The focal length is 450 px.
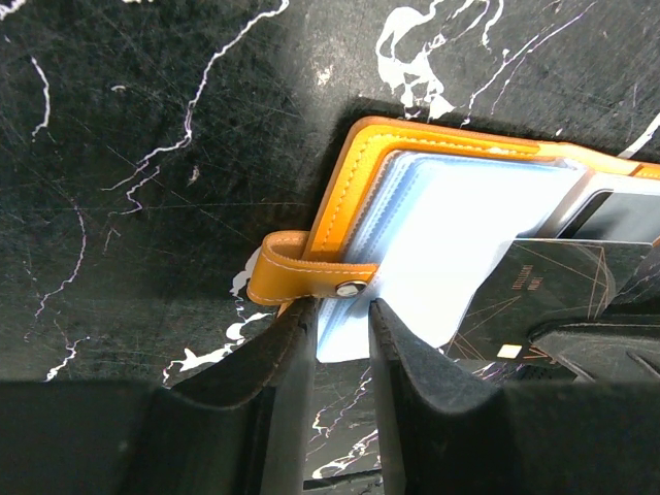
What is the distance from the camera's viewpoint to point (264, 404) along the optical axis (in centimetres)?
6.5

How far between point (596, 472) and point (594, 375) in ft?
0.64

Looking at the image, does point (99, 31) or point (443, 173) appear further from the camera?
point (443, 173)

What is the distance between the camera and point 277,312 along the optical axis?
153 millimetres

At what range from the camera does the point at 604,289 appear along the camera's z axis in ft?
0.56

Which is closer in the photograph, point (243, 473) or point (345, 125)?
point (243, 473)

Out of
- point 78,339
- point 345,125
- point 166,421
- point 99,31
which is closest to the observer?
point 166,421

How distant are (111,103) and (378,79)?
5.6 centimetres

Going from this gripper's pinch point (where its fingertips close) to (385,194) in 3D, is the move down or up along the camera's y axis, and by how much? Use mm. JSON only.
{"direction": "up", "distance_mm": 33}

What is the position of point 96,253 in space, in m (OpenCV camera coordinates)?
(-0.058, 0.001, 0.113)

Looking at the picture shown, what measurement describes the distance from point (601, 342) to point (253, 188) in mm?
152

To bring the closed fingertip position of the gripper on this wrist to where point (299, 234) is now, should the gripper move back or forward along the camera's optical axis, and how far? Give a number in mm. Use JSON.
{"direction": "back", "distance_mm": 21}

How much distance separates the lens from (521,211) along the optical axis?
0.14 meters

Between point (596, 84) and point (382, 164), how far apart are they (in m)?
0.07

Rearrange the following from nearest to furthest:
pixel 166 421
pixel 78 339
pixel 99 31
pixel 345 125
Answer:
pixel 166 421
pixel 99 31
pixel 345 125
pixel 78 339

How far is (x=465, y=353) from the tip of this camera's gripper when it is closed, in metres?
0.09

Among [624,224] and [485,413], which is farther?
[624,224]

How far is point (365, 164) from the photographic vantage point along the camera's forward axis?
11.1 centimetres

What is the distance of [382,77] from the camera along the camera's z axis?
0.328 feet

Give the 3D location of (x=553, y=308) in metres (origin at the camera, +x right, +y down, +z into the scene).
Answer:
(0.091, 0.025, 0.178)

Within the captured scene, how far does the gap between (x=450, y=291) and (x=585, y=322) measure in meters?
0.07

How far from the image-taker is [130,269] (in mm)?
121

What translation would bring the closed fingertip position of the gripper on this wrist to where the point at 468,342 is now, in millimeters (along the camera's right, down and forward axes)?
(59, 24, 48)

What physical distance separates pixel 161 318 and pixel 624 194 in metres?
0.15

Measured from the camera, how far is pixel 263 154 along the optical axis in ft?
0.35

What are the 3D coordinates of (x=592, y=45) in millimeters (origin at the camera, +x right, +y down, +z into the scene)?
(66, -51, 109)

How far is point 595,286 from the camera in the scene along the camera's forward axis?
0.17 metres
